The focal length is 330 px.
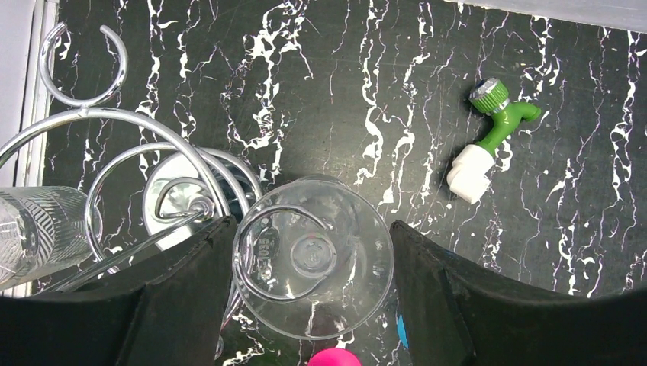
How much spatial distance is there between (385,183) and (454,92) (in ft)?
0.47

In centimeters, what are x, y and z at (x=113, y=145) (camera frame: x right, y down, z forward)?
(-24.7, -5.0, 39.6)

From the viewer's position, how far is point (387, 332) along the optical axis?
1.389ft

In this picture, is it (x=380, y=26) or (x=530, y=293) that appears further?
(x=380, y=26)

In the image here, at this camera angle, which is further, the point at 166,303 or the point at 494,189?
the point at 494,189

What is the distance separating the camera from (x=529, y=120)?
405 millimetres

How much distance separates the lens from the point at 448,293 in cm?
8.4

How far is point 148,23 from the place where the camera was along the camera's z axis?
39.2 cm

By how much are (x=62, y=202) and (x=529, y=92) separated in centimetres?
51.1

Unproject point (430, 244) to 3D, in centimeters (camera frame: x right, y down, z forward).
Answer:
(3.8, 2.0, 11.1)

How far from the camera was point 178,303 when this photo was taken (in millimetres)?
87

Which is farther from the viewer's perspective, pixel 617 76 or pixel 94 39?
pixel 617 76

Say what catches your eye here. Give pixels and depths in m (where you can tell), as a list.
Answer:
- ribbed glass (38, 229)
- silver wire rack (114, 114)
- clear wine glass (313, 255)
- green-and-white tap (492, 137): 0.395 m

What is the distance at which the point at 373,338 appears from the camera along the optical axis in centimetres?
42.3

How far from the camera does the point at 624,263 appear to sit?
1.427ft

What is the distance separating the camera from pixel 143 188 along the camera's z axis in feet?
1.31

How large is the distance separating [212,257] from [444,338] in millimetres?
76

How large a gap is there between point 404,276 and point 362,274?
3.1 cm
